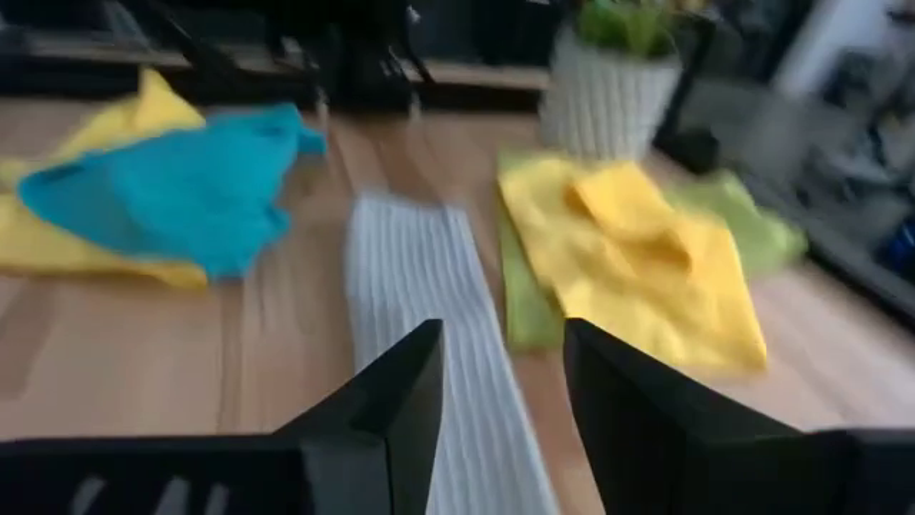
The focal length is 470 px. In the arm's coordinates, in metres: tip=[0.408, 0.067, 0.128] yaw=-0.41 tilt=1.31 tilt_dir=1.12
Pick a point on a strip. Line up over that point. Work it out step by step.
Strip: pixel (422, 286)
Where the gripper would land: below the image
Error right in the image ≈ -0.021 m
Error up in the image ≈ 0.171 m
Image right, in the arm's axes = (cos(yaw), sin(yaw)) = (cos(-0.41), sin(-0.41)) = (0.917, -0.399)
Image up, in the arm's axes = (-sin(yaw), cos(yaw)) = (0.399, 0.917)
Move = error right × image right + error up × image up = -0.021 × (0.917, -0.399) + 0.171 × (0.399, 0.917) = (0.049, 0.165) m
Target = tip + move = (0.408, 0.067) + (0.049, 0.165) = (0.457, 0.232) m
Distance to move = √(0.049² + 0.165²) = 0.172 m
Lined up to begin with (within 0.02 m)? 0.172 ≥ 0.02, so no
